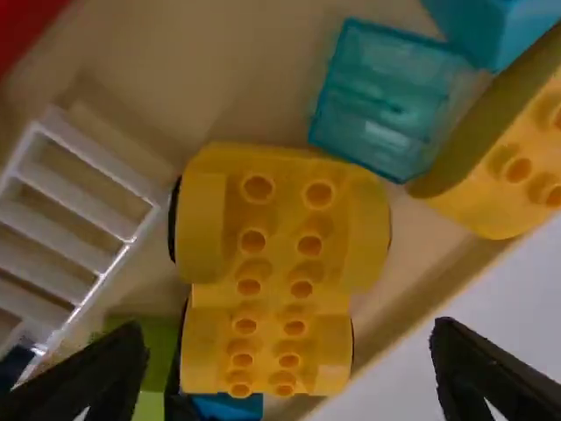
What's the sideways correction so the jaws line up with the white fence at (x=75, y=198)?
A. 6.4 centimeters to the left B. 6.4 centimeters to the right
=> A
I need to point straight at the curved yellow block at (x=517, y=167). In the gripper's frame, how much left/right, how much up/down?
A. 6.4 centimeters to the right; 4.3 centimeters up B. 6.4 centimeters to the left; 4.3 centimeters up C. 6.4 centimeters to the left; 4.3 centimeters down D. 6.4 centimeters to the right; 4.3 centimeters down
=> A
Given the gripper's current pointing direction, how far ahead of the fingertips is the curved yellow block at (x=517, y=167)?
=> 2.1 centimeters.
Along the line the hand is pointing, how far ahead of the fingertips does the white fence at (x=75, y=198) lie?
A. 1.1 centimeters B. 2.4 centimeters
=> B
